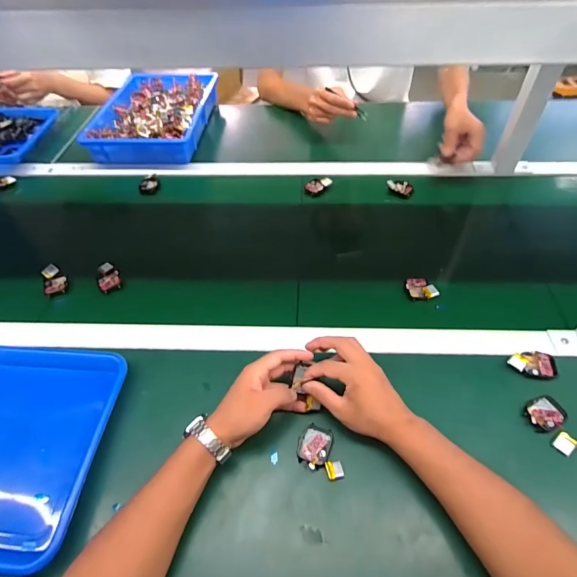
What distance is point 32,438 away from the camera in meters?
0.479

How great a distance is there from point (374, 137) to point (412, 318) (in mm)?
727

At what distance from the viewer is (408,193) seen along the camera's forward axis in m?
0.757

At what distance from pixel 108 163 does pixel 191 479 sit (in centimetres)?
72.2

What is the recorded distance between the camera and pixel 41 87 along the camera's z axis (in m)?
0.997

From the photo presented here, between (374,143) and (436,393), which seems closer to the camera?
(436,393)

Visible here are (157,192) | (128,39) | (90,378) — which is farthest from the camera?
(157,192)

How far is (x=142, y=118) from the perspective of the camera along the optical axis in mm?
898

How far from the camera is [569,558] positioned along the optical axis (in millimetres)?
321

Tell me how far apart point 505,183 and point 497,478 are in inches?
24.72

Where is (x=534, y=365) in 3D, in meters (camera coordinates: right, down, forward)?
(0.329, 0.103, 0.492)

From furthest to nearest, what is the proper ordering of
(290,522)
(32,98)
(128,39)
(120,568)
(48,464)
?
(32,98) > (48,464) > (290,522) > (120,568) > (128,39)

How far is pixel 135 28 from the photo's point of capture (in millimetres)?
273

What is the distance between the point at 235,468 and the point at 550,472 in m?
0.369

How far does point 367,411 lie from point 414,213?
0.897m

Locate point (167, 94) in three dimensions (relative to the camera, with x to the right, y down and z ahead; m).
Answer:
(-0.314, -0.504, 1.004)

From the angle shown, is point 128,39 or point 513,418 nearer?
point 128,39

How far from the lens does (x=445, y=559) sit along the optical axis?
37.4 cm

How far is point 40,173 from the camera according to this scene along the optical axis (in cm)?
83.4

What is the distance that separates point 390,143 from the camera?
3.654 ft

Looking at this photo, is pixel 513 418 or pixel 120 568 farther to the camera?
pixel 513 418

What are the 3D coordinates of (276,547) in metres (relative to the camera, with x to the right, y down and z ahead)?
(-0.013, 0.276, 0.395)

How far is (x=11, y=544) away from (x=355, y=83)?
3.723 ft
